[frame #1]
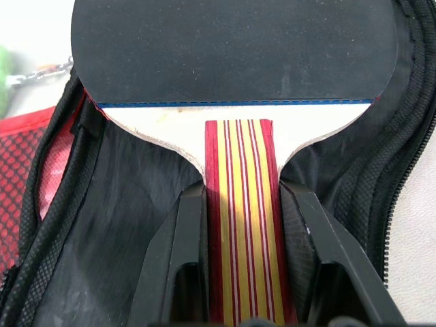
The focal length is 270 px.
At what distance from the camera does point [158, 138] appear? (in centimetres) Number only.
10.2
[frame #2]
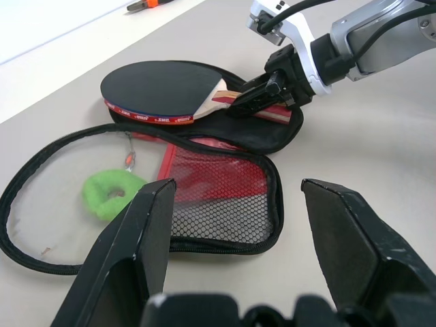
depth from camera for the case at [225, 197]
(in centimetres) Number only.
22.3
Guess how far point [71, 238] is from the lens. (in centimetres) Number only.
19.3
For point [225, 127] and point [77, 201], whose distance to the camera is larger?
point [225, 127]
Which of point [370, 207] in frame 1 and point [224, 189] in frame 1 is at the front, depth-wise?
point [224, 189] in frame 1
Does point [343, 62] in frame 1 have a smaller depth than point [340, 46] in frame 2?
yep
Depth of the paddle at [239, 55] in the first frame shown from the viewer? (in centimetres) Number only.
11.2
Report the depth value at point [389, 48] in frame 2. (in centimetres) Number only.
21.9
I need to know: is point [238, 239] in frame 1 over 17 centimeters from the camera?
nope
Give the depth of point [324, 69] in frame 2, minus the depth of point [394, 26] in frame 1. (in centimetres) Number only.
12.3
